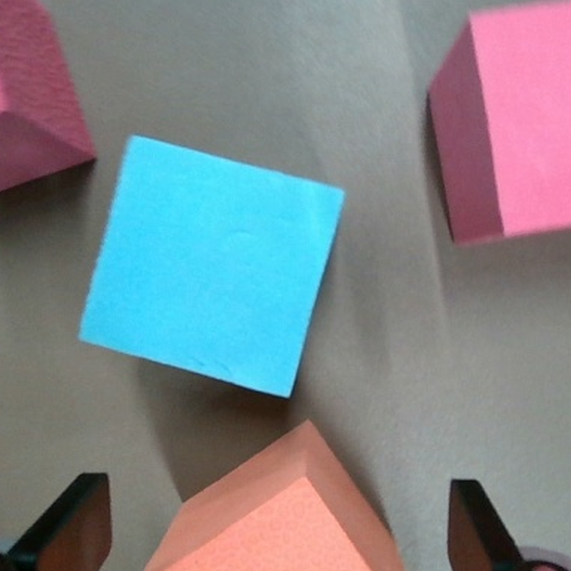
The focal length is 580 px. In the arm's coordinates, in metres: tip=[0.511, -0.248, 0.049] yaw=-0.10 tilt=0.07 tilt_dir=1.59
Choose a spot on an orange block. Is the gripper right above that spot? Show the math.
Orange block: pixel (283, 561)
Spot straight below the gripper: (280, 508)
Offset right in the image: about 0.001 m
Offset up in the image: about -0.012 m
Image right, in the arm's axes = (cos(yaw), sin(yaw)) = (cos(-0.10), sin(-0.10)) = (0.995, -0.100)
Image up, in the arm's axes = (-sin(yaw), cos(yaw)) = (0.100, 0.995)
Move = offset right * image right + offset up * image up = 0.001 * (0.995, -0.100) + (-0.012) * (0.100, 0.995) = (0.000, -0.012) m
Target = tip + move = (0.511, -0.248) + (0.000, -0.012) = (0.511, -0.260) m
Distance to move = sqrt(0.000^2 + (-0.012)^2) = 0.012 m
Lined up (within 0.02 m)? 0.012 < 0.02, so yes
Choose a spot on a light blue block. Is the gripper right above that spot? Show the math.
Light blue block: pixel (210, 266)
Spot straight below the gripper: (280, 508)
Offset right in the image: about -0.017 m
Offset up in the image: about 0.070 m
Image right, in the arm's axes = (cos(yaw), sin(yaw)) = (cos(-0.10), sin(-0.10)) = (0.995, -0.100)
Image up, in the arm's axes = (-sin(yaw), cos(yaw)) = (0.100, 0.995)
Move = offset right * image right + offset up * image up = -0.017 * (0.995, -0.100) + 0.070 * (0.100, 0.995) = (-0.010, 0.071) m
Target = tip + move = (0.511, -0.248) + (-0.010, 0.071) = (0.501, -0.177) m
Distance to move = sqrt((-0.010)^2 + 0.071^2) = 0.072 m
Lined up (within 0.02 m)? 0.072 >= 0.02, so no
